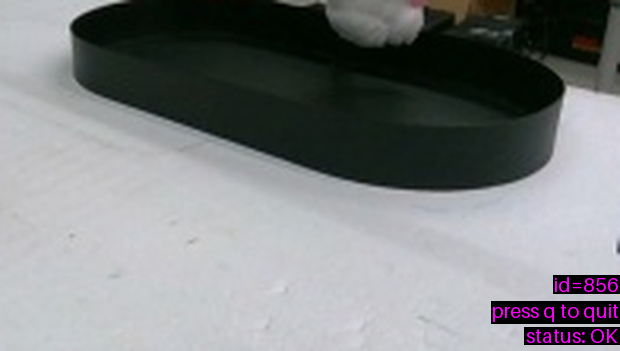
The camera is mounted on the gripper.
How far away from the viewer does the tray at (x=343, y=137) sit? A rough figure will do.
12 in.
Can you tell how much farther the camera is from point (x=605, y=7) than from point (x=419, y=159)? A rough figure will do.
88 in.
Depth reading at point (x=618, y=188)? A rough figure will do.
12 in.
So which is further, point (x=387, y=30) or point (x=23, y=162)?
Point (x=387, y=30).
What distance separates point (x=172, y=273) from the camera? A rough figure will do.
9 in.
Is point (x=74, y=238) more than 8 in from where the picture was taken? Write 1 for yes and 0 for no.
1
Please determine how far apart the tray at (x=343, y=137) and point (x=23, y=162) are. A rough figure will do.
6 in.
